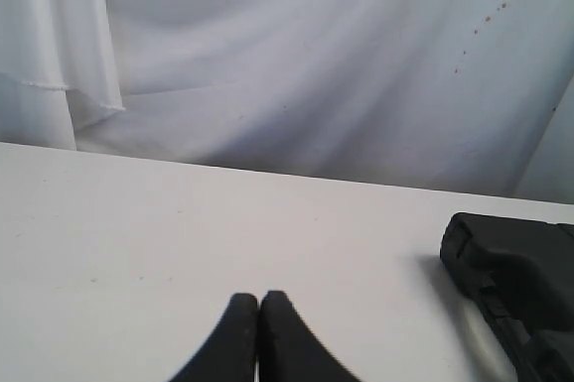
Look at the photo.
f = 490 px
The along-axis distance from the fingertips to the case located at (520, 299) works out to 27.3cm.
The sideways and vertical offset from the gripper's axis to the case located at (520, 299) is 22.7cm right and 14.5cm down.
